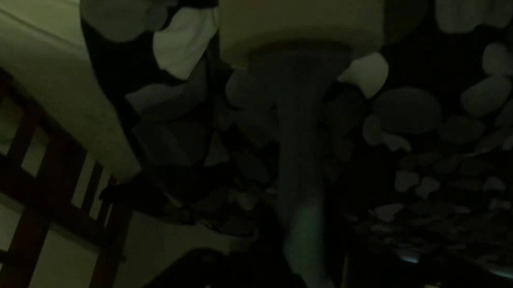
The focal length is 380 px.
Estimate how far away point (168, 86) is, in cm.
36.3
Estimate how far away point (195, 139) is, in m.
0.508
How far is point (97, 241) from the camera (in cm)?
99.6
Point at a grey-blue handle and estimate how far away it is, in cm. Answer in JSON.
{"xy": [302, 140], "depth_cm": 14.7}
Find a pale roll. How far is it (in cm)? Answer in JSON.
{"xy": [302, 26], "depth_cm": 12.7}
